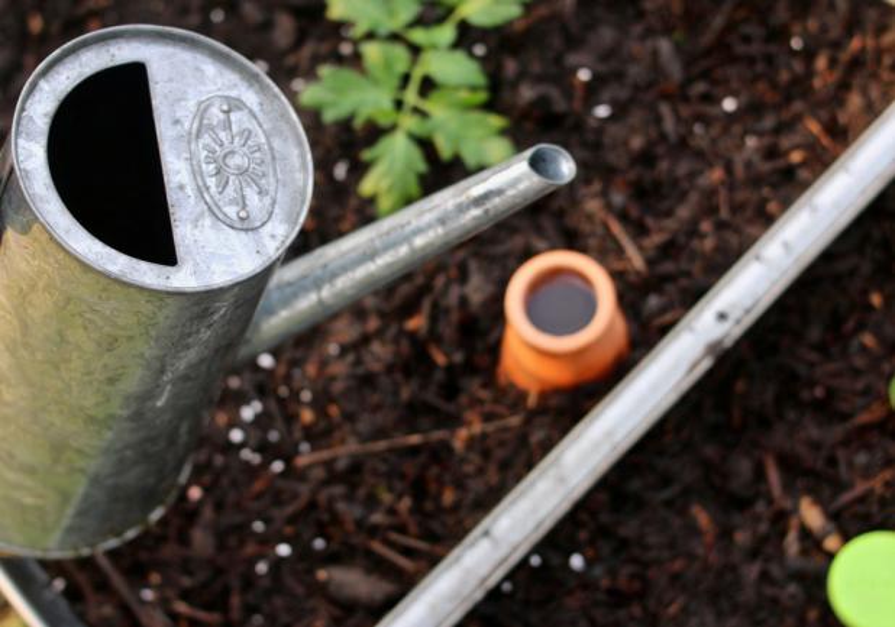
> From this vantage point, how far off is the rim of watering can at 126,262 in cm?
76.3
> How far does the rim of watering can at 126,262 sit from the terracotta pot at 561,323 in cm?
35.5
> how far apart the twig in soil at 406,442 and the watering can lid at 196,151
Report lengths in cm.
35.8
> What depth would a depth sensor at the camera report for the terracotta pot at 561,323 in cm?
107.0
